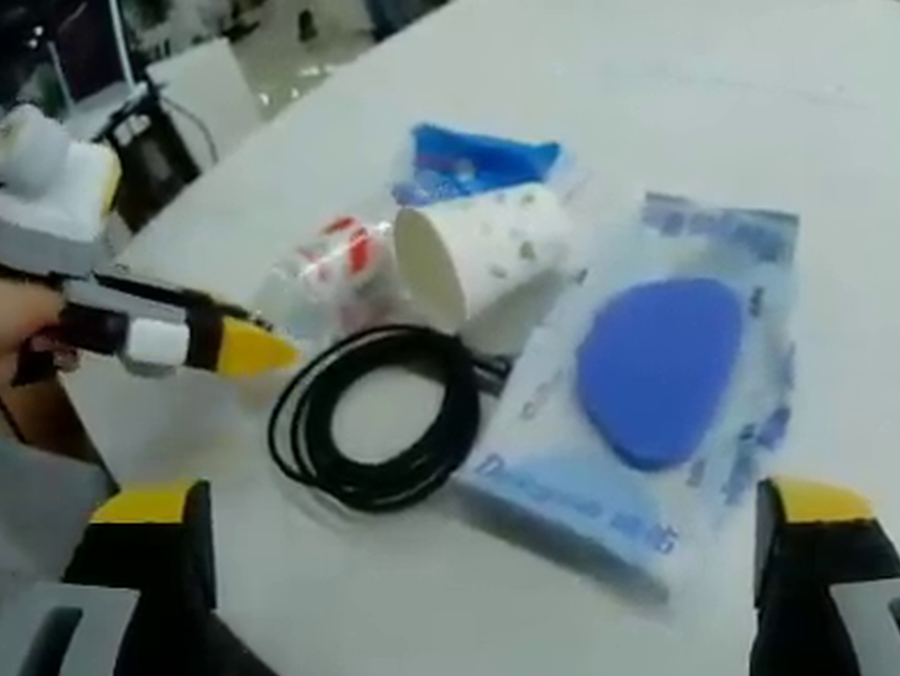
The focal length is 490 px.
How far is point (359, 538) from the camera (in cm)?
20.0
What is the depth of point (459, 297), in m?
0.234
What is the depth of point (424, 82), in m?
0.585
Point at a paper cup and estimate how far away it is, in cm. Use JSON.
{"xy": [466, 248], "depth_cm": 23.2}
